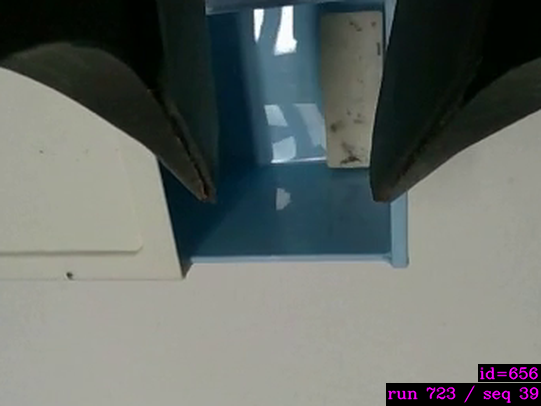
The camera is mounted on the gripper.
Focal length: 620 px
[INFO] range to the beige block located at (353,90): 8 inches
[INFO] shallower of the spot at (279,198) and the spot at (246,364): the spot at (279,198)
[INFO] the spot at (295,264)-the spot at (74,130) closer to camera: the spot at (74,130)
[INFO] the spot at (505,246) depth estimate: 13 inches
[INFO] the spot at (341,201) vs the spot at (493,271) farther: the spot at (493,271)
